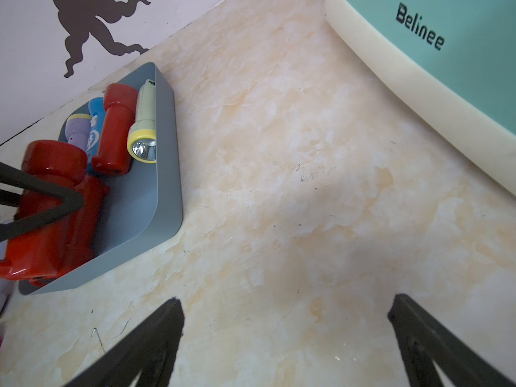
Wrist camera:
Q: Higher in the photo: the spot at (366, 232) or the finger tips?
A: the spot at (366, 232)
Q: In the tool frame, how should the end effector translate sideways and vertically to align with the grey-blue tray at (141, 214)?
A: 18.5 cm left, 6.0 cm down
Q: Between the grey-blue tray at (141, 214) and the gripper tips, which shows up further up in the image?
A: the grey-blue tray at (141, 214)
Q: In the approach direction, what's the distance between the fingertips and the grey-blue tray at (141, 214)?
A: approx. 16.4 cm
